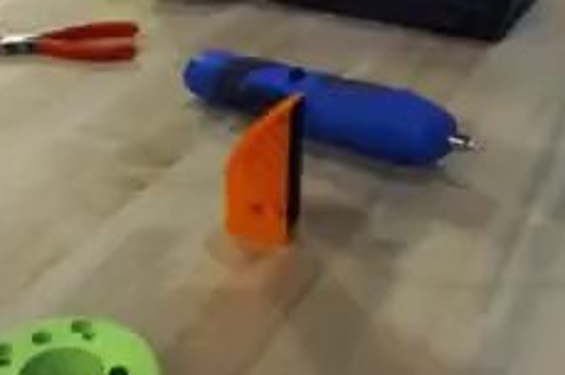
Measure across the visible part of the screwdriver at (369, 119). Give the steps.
Actual size ≈ 21.6 cm
Endpoints: (183, 78), (472, 142)
Apparent size = √((472 − 183)² + (142 − 78)²) = 296 px
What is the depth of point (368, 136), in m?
0.588
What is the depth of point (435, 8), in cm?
78.2
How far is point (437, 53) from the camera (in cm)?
75.8
